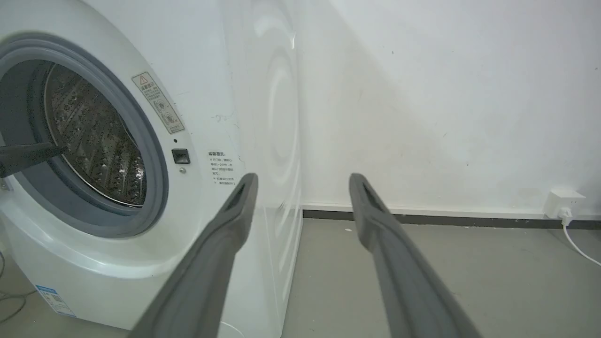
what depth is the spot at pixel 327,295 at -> 631mm
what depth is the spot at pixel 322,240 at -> 820mm
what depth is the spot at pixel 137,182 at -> 645mm
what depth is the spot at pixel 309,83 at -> 724mm
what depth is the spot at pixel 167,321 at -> 52mm
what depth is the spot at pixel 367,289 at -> 641mm
